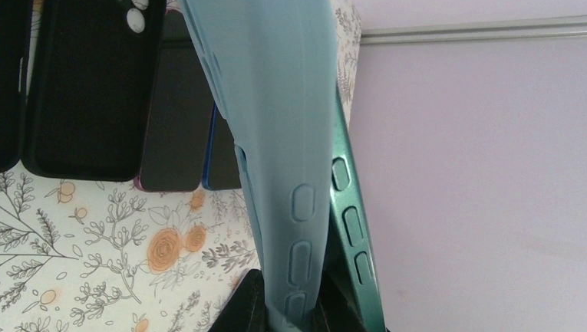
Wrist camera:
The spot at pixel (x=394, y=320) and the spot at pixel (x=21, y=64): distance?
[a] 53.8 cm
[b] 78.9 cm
b
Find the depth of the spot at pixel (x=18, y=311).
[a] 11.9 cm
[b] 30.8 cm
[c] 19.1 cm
c
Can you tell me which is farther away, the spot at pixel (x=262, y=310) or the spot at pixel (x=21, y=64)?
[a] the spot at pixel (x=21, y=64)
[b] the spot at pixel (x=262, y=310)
a
